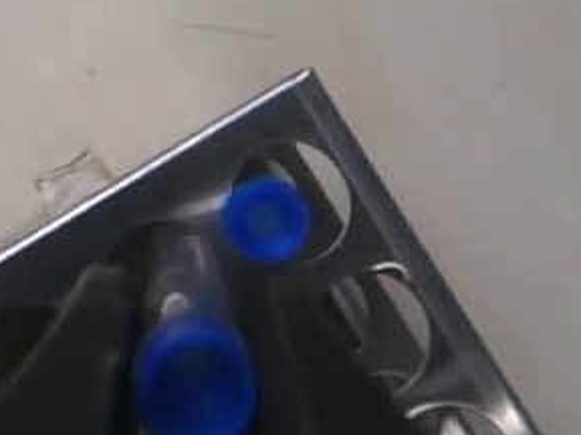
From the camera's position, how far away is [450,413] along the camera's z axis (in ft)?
0.571

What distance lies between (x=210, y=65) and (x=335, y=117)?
9.0 centimetres

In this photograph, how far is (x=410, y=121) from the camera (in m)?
0.263

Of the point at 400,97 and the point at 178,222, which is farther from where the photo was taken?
the point at 400,97

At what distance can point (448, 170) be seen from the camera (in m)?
0.265

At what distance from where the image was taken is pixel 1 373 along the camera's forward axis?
0.160 m

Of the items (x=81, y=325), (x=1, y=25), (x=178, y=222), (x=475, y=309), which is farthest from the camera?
(x=475, y=309)

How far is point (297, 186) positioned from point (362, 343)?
0.092ft

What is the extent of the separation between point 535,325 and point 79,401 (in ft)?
0.650

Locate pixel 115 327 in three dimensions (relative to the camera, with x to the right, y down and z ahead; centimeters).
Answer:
(-1.7, 1.1, 9.9)

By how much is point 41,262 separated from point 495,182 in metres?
0.143

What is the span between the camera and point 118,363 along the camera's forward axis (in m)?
0.093

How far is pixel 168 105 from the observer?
25.1 centimetres

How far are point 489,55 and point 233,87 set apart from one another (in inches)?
2.73

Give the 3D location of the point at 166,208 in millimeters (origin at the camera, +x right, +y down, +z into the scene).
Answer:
(-20, -1, 164)

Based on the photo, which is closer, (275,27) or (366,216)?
(366,216)

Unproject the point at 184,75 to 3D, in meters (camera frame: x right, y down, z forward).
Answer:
(-0.027, -0.036, 0.252)

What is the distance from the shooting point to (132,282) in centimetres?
11.4

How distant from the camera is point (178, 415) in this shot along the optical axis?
0.315 feet

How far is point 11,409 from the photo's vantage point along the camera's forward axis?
0.278 feet

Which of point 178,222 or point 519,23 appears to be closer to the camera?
point 178,222

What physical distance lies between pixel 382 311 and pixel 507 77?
0.117 metres

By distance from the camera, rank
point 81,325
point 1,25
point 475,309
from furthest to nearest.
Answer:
point 475,309 > point 1,25 > point 81,325
